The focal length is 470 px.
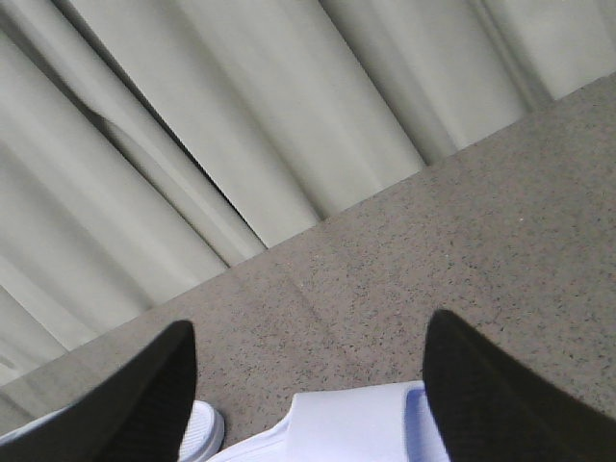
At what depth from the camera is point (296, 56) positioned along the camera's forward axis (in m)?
0.584

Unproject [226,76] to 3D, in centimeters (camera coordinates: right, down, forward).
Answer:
(-11.5, -19.6, 64.0)

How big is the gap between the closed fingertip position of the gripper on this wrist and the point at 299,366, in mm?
350

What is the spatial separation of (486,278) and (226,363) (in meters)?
0.295

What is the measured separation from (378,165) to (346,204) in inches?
3.18

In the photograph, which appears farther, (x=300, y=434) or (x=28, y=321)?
(x=28, y=321)

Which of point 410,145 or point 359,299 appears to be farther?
point 410,145

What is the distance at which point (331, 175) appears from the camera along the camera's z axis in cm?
68.0

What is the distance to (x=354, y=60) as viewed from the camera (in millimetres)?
592

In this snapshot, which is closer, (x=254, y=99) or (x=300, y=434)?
(x=300, y=434)

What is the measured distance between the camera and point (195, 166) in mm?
676

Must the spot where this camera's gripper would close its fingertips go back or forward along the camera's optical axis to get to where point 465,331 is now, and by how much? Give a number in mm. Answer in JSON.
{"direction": "back", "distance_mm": 17}

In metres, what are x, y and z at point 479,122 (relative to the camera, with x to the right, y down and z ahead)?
(0.214, -0.125, 0.602)

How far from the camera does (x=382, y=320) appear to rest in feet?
1.430

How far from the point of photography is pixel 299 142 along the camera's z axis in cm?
66.7

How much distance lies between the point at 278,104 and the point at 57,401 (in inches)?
21.56

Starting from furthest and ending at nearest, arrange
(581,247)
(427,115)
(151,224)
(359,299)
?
1. (151,224)
2. (427,115)
3. (359,299)
4. (581,247)

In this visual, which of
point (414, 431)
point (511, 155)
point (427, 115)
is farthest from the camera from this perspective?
point (427, 115)

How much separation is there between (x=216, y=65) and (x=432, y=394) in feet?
1.966

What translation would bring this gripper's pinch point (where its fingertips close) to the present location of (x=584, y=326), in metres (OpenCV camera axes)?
(0.179, 0.038, 0.196)

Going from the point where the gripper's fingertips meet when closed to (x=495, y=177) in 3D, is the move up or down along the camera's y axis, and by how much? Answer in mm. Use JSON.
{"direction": "up", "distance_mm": 80}

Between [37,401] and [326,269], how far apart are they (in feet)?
1.781

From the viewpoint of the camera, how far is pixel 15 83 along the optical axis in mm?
633

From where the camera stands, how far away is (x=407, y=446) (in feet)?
0.896

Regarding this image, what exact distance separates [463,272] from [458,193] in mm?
139

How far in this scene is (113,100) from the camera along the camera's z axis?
2.067 feet

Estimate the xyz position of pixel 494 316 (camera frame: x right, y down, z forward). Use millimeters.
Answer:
(140, 73, 364)
